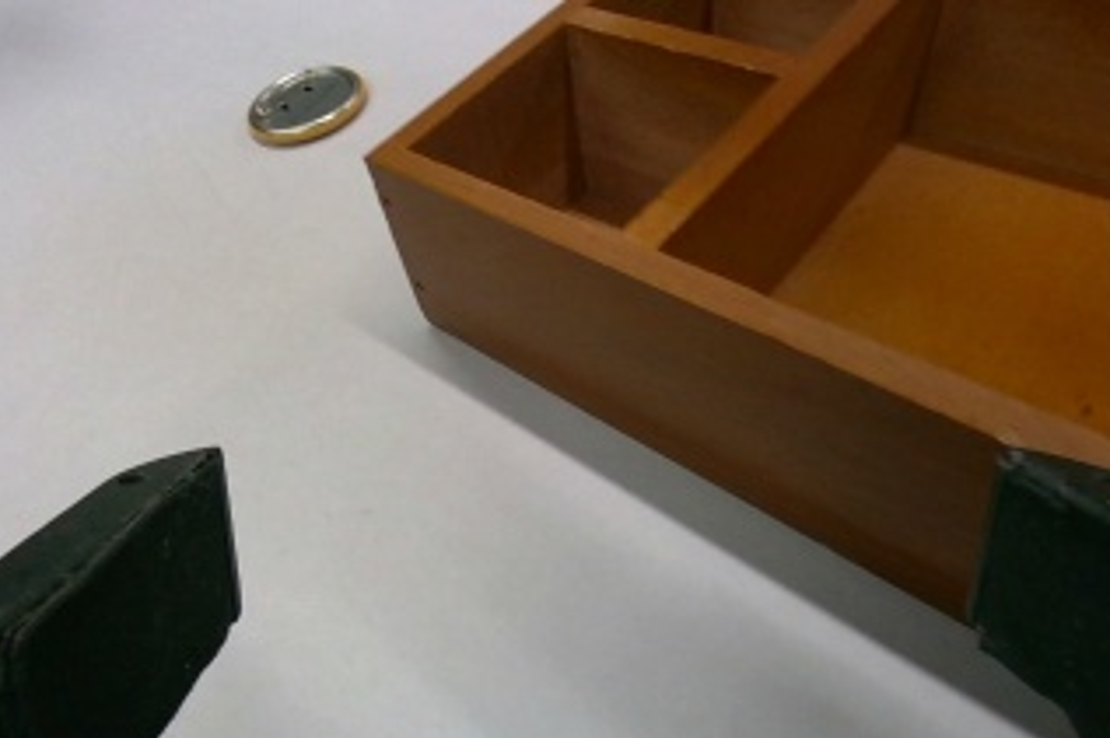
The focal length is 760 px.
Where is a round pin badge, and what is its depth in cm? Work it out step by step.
Position in the image: (302, 110)
Opposite edges: (251, 123), (361, 87)
Apparent size = √((361 − 251)² + (123 − 87)²) = 116 px
True size ≈ 4.1 cm
Depth = focal length × true size ÷ apparent size = 760 × 4.1 ÷ 116 = 26.9 cm
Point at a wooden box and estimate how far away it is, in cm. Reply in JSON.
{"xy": [859, 236], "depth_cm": 18.7}
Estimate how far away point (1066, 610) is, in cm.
7.3
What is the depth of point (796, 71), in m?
0.148
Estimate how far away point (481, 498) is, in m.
0.165
